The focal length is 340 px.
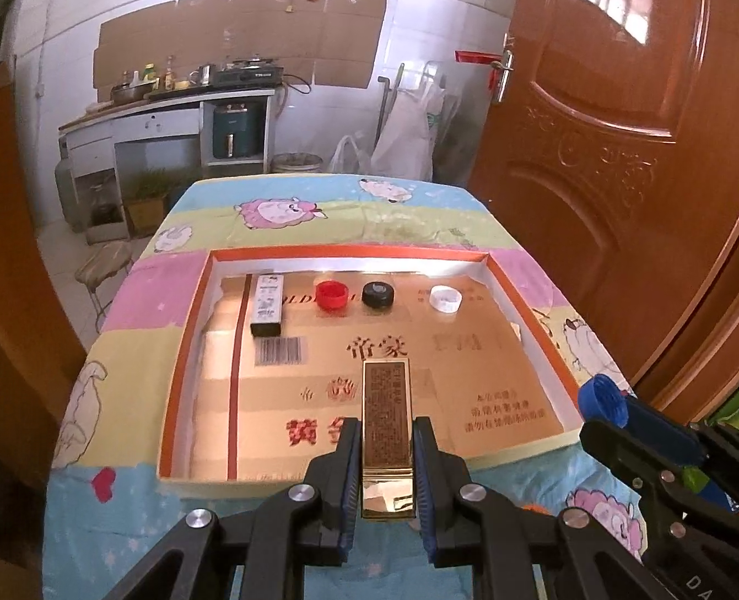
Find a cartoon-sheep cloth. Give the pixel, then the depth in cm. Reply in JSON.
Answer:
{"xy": [293, 214], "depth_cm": 45.8}

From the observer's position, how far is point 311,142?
1.864m

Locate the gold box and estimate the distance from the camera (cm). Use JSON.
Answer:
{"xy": [387, 423], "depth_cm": 11.1}

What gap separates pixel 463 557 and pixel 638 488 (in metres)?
0.087

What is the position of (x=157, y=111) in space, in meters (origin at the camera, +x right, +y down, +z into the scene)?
(-0.995, -0.916, 1.176)

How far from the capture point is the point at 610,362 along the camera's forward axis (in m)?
0.307

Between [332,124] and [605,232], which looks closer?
[605,232]

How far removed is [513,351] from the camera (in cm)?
28.9

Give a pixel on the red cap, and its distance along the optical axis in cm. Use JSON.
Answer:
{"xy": [332, 295], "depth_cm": 31.5}

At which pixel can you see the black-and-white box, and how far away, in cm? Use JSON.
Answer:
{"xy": [266, 305], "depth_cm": 27.7}

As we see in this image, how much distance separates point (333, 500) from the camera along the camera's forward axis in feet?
0.244

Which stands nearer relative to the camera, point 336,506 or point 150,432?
point 336,506

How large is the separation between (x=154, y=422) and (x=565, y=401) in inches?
12.63

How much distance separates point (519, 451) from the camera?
0.618 ft

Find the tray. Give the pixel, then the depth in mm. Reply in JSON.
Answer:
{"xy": [268, 395], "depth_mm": 225}

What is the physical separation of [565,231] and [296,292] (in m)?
0.652

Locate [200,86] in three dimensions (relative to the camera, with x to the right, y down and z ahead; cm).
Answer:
(-78.9, -101.8, 120.6)

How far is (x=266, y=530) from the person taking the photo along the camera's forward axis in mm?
60

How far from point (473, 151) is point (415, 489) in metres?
1.651

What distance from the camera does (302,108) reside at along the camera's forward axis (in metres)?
1.725

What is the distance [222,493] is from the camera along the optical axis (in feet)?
0.511

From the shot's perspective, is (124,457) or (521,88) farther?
(521,88)
